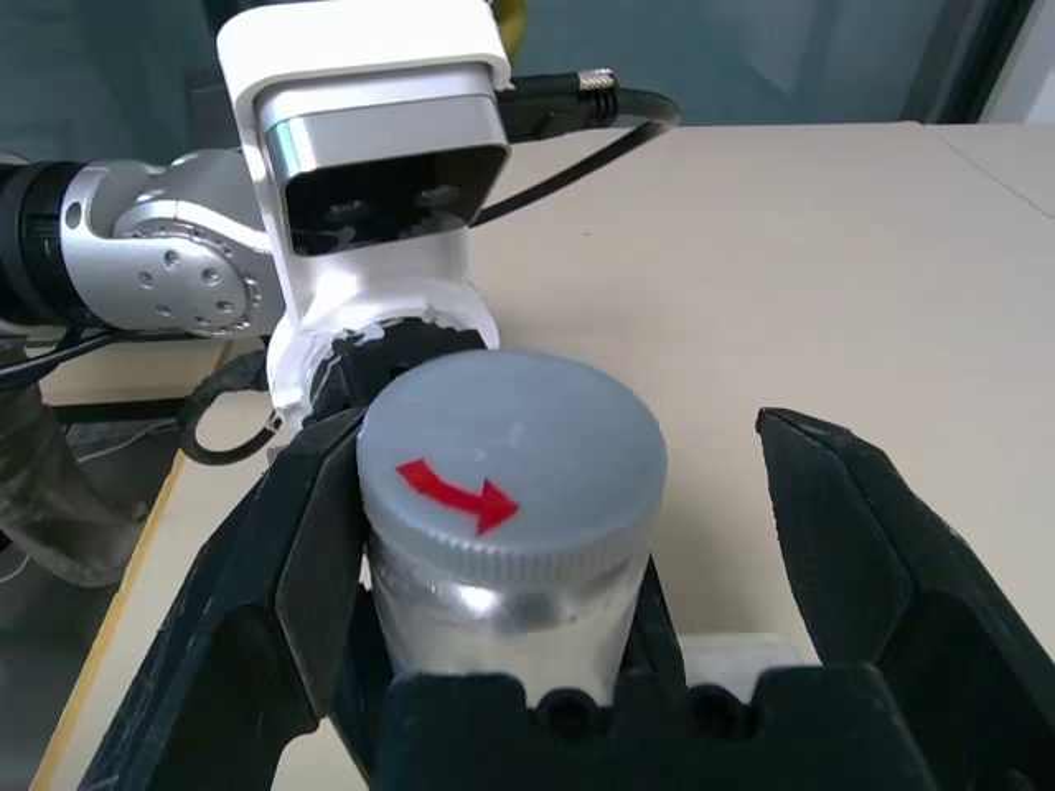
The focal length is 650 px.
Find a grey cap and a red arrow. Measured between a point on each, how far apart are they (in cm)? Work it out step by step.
Grey cap: pixel (515, 465), depth ≈ 10.0 cm
Red arrow: pixel (488, 506), depth ≈ 9.4 cm
Offset in the image plane ≈ 0.7 cm
Depth offset = 10.0 - 9.4 = 0.6 cm
Total distance = √(offset in the image plane² + depth offset²) = √(0.7² + 0.6²) = 0.9 cm
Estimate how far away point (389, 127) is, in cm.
12.7
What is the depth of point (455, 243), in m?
0.18
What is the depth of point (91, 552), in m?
0.82
